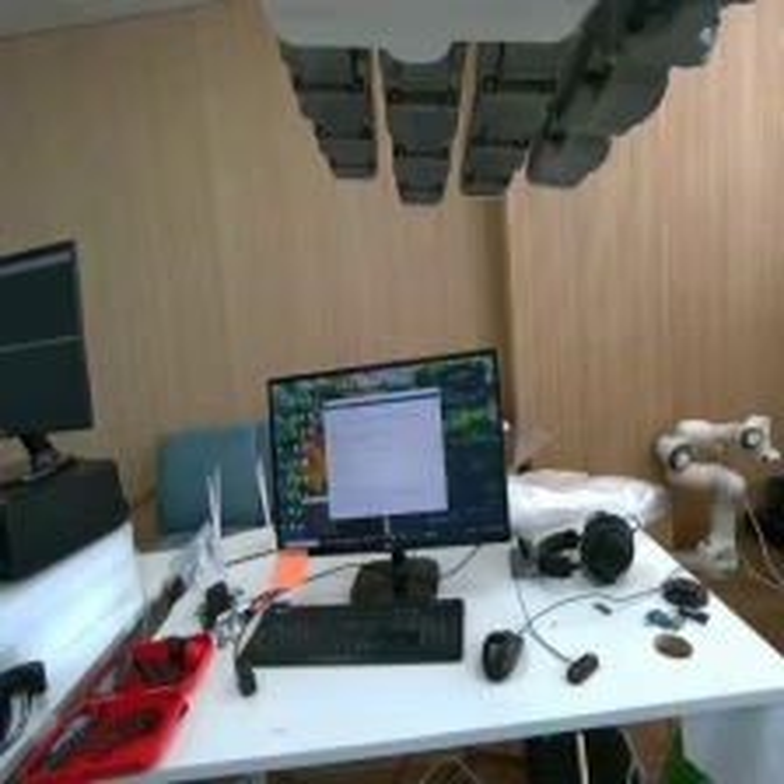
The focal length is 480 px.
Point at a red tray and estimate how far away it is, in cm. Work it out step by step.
Location: (141, 754)
Endpoints: (35, 750), (177, 726)
Size in pixels = √((177 − 35)² + (750 − 726)²) = 144 px
True size ≈ 23.8 cm
Distance = focal length × true size / size in pixels = 480 × 23.8 / 144 = 79.3 cm
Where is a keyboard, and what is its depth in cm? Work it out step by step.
Location: (400, 631)
Endpoints: (253, 638), (459, 630)
Size in pixels = √((459 − 253)² + (638 − 630)²) = 206 px
True size ≈ 43.2 cm
Distance = focal length × true size / size in pixels = 480 × 43.2 / 206 = 100.7 cm
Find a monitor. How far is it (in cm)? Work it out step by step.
Location: (397, 460)
Endpoints: (273, 477), (503, 462)
Size in pixels = √((503 − 273)² + (477 − 462)²) = 230 px
True size ≈ 54.7 cm
Distance = focal length × true size / size in pixels = 480 × 54.7 / 230 = 114.2 cm
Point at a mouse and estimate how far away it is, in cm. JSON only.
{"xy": [502, 652], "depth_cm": 83.5}
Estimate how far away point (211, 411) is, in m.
2.838
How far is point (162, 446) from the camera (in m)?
2.766
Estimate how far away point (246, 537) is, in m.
1.515
